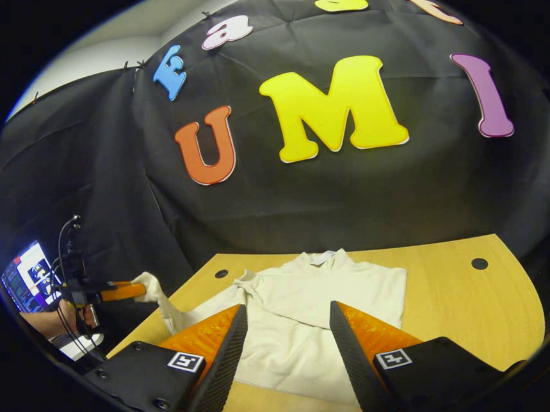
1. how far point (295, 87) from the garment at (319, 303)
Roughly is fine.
0.64 m.
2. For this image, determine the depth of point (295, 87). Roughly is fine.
0.48 m.
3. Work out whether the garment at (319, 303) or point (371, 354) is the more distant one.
The garment at (319, 303).
